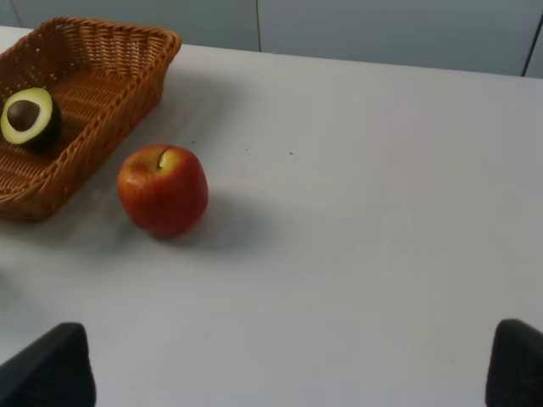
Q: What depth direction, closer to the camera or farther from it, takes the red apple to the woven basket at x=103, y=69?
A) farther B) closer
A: A
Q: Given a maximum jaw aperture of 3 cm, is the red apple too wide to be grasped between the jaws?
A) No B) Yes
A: B
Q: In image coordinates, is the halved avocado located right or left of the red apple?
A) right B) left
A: B
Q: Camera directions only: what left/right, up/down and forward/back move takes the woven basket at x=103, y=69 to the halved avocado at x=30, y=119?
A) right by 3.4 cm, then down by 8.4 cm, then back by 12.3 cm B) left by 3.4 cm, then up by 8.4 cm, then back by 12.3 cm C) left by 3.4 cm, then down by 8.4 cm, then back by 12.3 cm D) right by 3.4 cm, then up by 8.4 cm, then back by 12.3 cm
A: C
